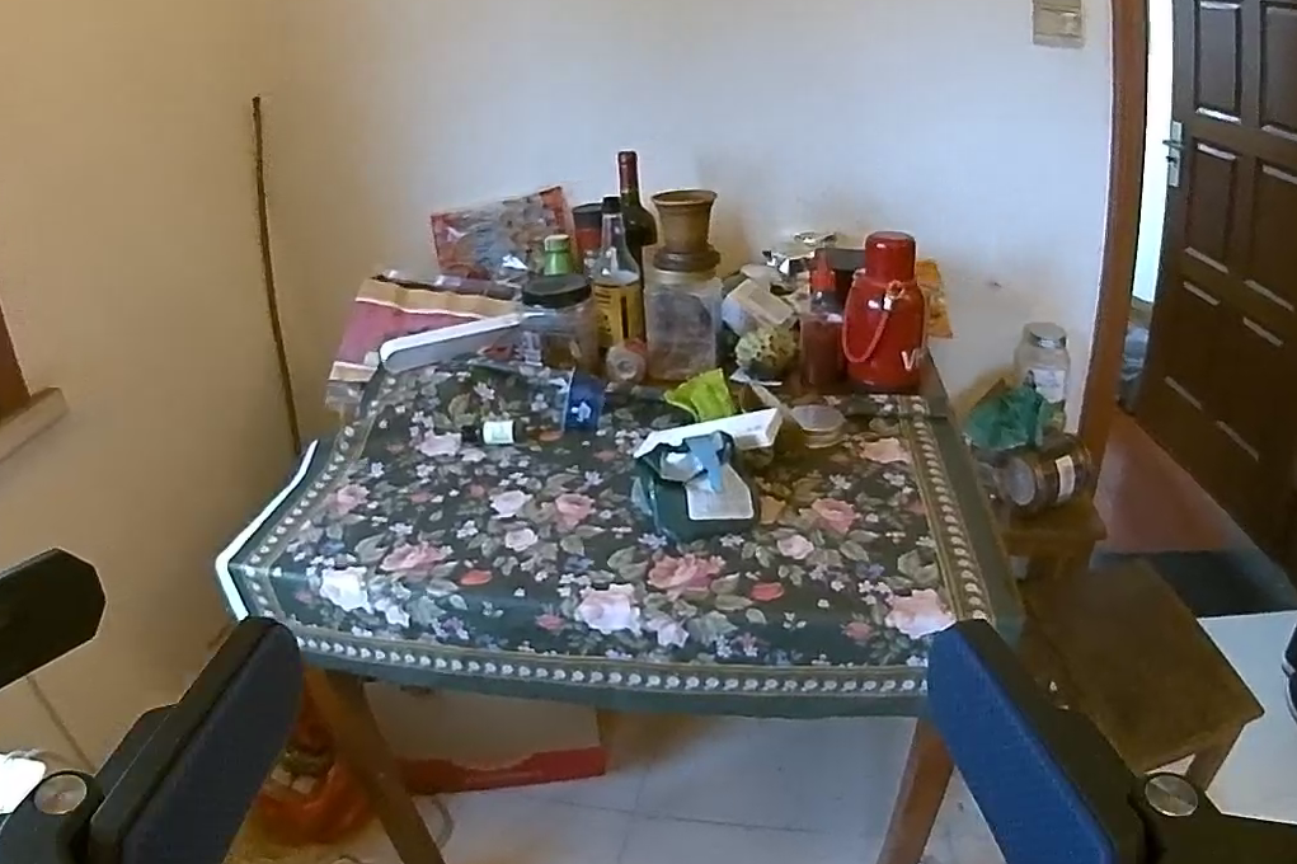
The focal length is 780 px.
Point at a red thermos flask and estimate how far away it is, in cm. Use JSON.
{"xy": [886, 329], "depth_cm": 87.8}
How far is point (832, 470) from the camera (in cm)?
78.7
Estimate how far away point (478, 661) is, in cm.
69.0
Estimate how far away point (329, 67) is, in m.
1.222
